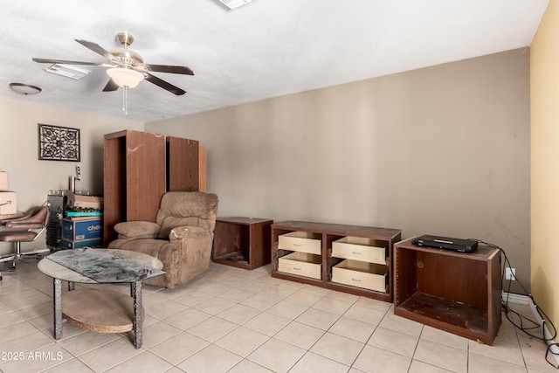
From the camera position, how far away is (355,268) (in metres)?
3.05

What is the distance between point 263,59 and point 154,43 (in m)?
0.98

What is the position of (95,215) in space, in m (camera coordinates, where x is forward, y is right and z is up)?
(3.89, -2.54, -0.40)

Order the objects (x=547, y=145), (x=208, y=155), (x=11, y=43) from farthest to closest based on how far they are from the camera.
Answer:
(x=208, y=155) → (x=11, y=43) → (x=547, y=145)

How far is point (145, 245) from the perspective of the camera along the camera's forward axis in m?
2.89

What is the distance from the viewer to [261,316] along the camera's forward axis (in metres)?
2.32

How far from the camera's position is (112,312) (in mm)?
2008

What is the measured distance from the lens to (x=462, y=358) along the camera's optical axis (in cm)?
176

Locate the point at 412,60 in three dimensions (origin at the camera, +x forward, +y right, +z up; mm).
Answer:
(2779, 1314, 1241)

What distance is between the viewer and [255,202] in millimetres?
4207

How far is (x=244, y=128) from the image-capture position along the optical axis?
14.1ft

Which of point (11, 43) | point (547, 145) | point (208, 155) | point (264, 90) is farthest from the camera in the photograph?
point (208, 155)

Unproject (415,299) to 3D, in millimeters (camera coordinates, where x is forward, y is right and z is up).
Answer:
(2541, 1225, -1017)

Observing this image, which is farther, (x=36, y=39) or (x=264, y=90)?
(x=264, y=90)

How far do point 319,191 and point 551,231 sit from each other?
2.17 metres

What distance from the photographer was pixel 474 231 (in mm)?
2707

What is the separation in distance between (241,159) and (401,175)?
91.3 inches

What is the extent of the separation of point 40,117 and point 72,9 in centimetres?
325

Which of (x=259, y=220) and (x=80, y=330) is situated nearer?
(x=80, y=330)

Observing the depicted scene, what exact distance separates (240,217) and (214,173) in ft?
3.29

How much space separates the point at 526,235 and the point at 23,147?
6.30 meters

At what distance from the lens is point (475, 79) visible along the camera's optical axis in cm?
269

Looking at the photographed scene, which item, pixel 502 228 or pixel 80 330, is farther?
pixel 502 228
